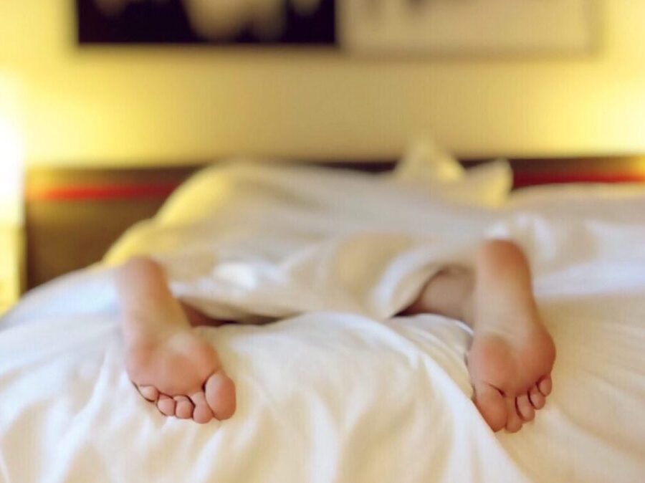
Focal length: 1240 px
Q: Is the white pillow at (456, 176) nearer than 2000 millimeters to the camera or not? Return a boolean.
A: false
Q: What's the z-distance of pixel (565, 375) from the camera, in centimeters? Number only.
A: 215
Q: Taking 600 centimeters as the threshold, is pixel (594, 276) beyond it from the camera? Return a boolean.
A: false
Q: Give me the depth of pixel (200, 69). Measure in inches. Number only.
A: 158
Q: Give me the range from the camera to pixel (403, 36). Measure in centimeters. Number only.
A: 415
